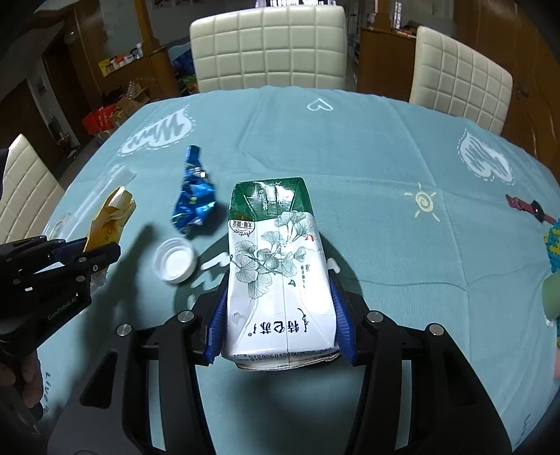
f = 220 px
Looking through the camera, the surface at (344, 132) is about 27.1 centimeters away.
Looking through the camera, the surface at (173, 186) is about 23.4 centimeters away.
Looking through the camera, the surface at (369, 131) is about 27.0 centimeters away.
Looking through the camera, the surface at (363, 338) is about 6.6 centimeters away.
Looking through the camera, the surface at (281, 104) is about 33.1 centimeters away.
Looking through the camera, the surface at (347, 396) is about 10.8 centimeters away.
